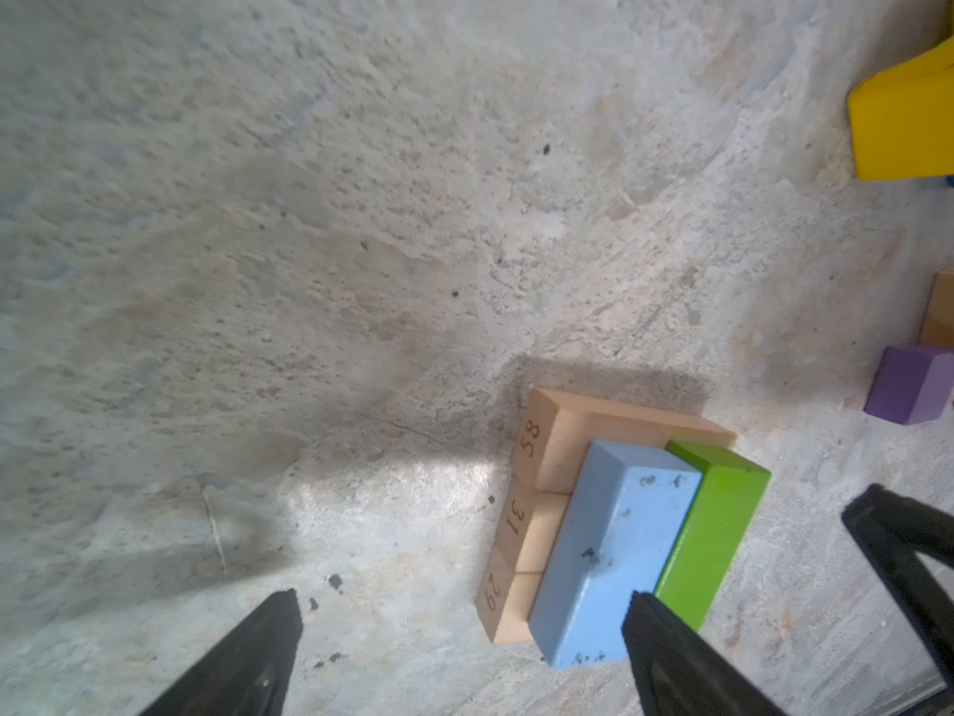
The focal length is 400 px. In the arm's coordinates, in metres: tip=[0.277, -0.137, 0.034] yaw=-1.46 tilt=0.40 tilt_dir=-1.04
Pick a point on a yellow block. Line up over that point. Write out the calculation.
Yellow block: pixel (939, 110)
Spot straight below the gripper: (425, 536)
Gap right in the picture: about 0.144 m
Gap up in the picture: about 0.111 m
Picture right, in the arm's axes = (cos(yaw), sin(yaw)) = (cos(-1.46), sin(-1.46)) = (0.111, -0.994)
Picture up, in the arm's axes = (-sin(yaw), cos(yaw)) = (0.994, 0.111)
Move = gap right * picture right + gap up * picture up = 0.144 * (0.111, -0.994) + 0.111 * (0.994, 0.111) = (0.126, -0.131) m
Goal = tip + move = (0.277, -0.137) + (0.126, -0.131) = (0.403, -0.268) m
Length of the move = sqrt(0.126^2 + (-0.131)^2) = 0.182 m
Already lined up (within 0.02 m)? 0.182 >= 0.02, so no
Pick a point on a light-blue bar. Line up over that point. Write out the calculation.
Light-blue bar: pixel (633, 496)
Spot straight below the gripper: (425, 536)
Gap right in the picture: about 0.046 m
Gap up in the picture: about 0.020 m
Picture right, in the arm's axes = (cos(yaw), sin(yaw)) = (cos(-1.46), sin(-1.46)) = (0.111, -0.994)
Picture up, in the arm's axes = (-sin(yaw), cos(yaw)) = (0.994, 0.111)
Move = gap right * picture right + gap up * picture up = 0.046 * (0.111, -0.994) + 0.020 * (0.994, 0.111) = (0.025, -0.044) m
Goal = tip + move = (0.277, -0.137) + (0.025, -0.044) = (0.302, -0.181) m
Length of the move = sqrt(0.025^2 + (-0.044)^2) = 0.051 m
Already lined up (within 0.02 m)? 0.051 >= 0.02, so no
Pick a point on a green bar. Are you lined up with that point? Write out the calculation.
Green bar: pixel (724, 505)
Spot straight below the gripper: (425, 536)
Gap right in the picture: about 0.081 m
Gap up in the picture: about 0.009 m
Picture right, in the arm's axes = (cos(yaw), sin(yaw)) = (cos(-1.46), sin(-1.46)) = (0.111, -0.994)
Picture up, in the arm's axes = (-sin(yaw), cos(yaw)) = (0.994, 0.111)
Move = gap right * picture right + gap up * picture up = 0.081 * (0.111, -0.994) + 0.009 * (0.994, 0.111) = (0.018, -0.080) m
Goal = tip + move = (0.277, -0.137) + (0.018, -0.080) = (0.295, -0.217) m
Length of the move = sqrt(0.018^2 + (-0.080)^2) = 0.082 m
Lined up (within 0.02 m)? 0.082 >= 0.02, so no
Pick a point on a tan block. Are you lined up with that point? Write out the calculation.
Tan block: pixel (505, 598)
Spot straight below the gripper: (425, 536)
Gap right in the picture: about 0.020 m
Gap up in the picture: about -0.016 m
Picture right, in the arm's axes = (cos(yaw), sin(yaw)) = (cos(-1.46), sin(-1.46)) = (0.111, -0.994)
Picture up, in the arm's axes = (-sin(yaw), cos(yaw)) = (0.994, 0.111)
Move = gap right * picture right + gap up * picture up = 0.020 * (0.111, -0.994) + (-0.016) * (0.994, 0.111) = (-0.014, -0.022) m
Goal = tip + move = (0.277, -0.137) + (-0.014, -0.022) = (0.263, -0.159) m
Length of the move = sqrt((-0.014)^2 + (-0.022)^2) = 0.026 m
Lined up (within 0.02 m)? 0.026 >= 0.02, so no
